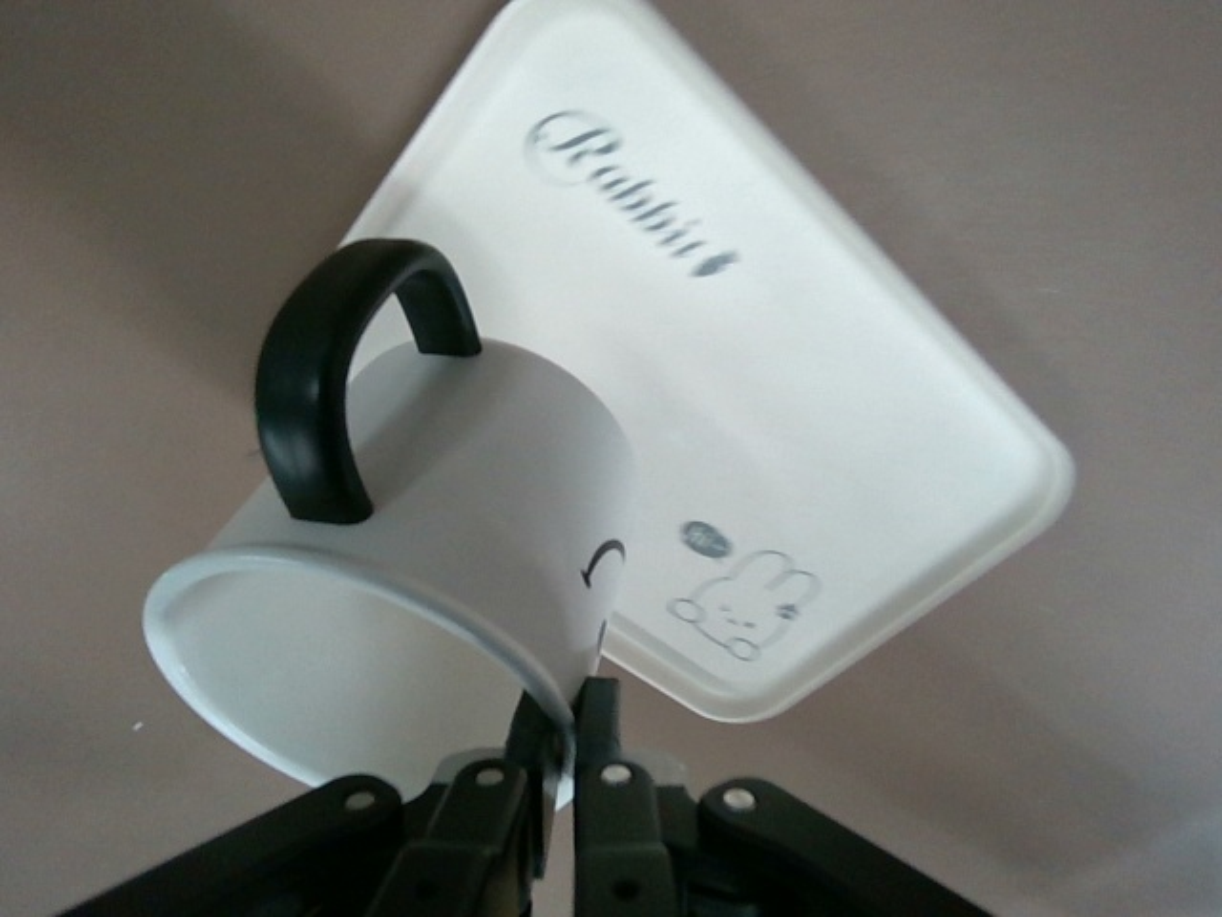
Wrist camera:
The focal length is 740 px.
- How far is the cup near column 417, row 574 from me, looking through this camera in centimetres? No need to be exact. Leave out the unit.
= 12
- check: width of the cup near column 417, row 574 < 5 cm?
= no
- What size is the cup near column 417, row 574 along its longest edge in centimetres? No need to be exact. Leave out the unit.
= 11
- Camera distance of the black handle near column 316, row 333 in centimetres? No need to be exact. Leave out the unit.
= 12
